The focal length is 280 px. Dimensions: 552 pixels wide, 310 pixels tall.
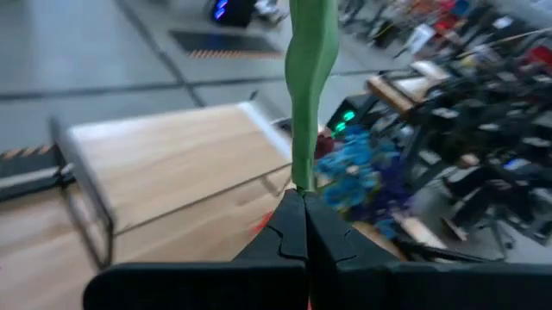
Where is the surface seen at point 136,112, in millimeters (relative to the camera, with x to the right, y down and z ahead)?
(-984, -315, 1942)

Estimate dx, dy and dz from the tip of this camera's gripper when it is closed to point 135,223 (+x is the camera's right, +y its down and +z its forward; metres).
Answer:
(-0.196, 0.068, 0.256)

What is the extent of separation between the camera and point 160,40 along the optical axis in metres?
2.71

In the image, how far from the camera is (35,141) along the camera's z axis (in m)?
1.49

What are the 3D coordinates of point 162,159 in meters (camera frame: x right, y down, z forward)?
(-0.187, 0.004, 0.454)

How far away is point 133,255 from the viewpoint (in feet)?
1.57

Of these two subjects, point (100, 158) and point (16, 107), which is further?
point (16, 107)

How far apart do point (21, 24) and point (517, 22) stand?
235.10 inches

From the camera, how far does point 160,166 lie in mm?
443

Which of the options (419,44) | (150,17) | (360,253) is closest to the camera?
(360,253)

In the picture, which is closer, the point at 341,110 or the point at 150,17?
the point at 341,110

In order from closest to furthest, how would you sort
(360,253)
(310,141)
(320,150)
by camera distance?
1. (360,253)
2. (310,141)
3. (320,150)

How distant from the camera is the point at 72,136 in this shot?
1.354 ft

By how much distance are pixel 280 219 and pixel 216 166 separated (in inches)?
16.83

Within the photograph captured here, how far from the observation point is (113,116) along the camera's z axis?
6.005ft

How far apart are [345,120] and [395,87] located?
529 millimetres

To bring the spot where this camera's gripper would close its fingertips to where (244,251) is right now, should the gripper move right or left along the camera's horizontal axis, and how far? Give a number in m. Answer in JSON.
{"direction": "left", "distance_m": 0.018}

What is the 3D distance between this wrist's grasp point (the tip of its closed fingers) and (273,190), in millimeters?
621

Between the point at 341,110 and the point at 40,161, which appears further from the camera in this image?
the point at 341,110

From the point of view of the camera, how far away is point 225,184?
0.48 m

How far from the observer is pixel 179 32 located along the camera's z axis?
2.99 m

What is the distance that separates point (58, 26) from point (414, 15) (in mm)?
5390

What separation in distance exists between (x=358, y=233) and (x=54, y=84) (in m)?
2.33

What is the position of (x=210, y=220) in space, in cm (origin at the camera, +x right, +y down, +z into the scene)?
(-14.1, 13.2, 59.0)

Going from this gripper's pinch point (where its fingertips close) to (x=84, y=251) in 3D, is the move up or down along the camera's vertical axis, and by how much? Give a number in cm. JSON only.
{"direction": "down", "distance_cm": 13.4}

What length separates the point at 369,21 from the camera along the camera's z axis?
5.48 meters

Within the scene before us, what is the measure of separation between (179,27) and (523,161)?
3.31m
